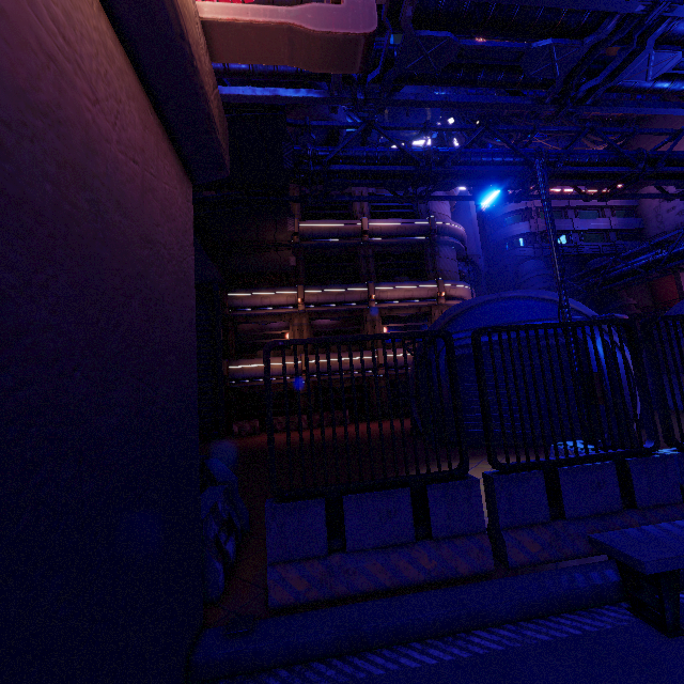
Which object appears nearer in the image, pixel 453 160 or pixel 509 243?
pixel 453 160

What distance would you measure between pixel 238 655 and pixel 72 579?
7.10 ft

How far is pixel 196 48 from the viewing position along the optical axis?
9.71ft

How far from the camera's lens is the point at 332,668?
9.36ft

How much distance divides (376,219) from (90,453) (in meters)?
24.9

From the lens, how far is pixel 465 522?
3.97 m

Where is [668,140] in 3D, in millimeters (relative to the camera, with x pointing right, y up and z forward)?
(15723, 9701, 16469)

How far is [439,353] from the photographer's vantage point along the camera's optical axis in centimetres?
1182

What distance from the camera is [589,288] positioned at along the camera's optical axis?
28.9m

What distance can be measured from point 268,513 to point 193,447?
1.10 m

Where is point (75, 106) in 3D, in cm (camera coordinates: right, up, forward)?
(-141, 124, 180)

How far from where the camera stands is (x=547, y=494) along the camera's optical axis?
420 centimetres

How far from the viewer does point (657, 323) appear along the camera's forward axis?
15.8 ft

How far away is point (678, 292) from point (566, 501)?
133ft

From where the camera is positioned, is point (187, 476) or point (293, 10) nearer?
point (187, 476)

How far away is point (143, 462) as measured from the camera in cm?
231

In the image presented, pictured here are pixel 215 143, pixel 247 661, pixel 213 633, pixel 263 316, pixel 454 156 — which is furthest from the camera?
pixel 263 316

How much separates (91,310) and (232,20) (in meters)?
3.50

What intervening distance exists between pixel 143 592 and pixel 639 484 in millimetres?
5447

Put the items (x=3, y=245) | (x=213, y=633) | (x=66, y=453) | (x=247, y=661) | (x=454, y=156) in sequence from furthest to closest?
1. (x=454, y=156)
2. (x=213, y=633)
3. (x=247, y=661)
4. (x=66, y=453)
5. (x=3, y=245)

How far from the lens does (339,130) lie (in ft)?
80.2

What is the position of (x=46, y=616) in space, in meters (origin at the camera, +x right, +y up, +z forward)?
(-1.19, -1.11, 1.38)

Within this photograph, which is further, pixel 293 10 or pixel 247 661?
pixel 293 10
